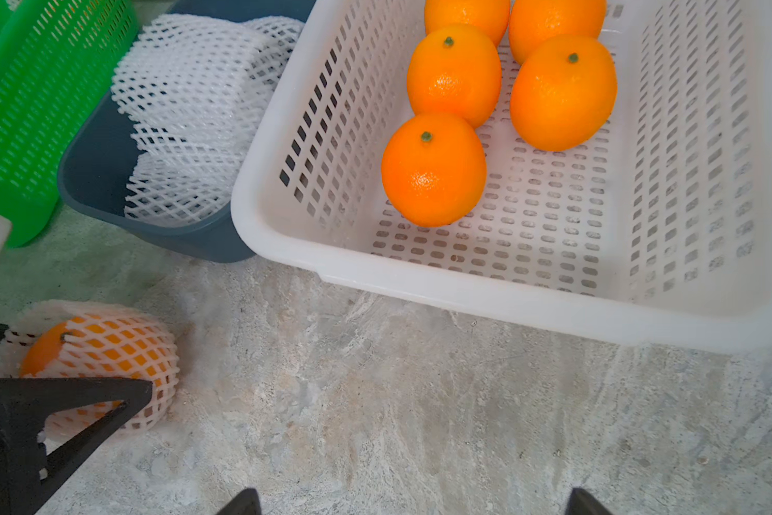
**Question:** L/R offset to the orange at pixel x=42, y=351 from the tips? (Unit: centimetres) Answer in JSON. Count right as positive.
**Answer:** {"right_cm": -23.9}

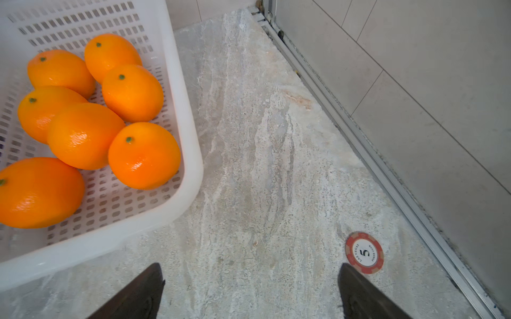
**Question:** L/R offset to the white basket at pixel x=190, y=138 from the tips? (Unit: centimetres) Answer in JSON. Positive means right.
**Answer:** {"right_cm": -4.7}

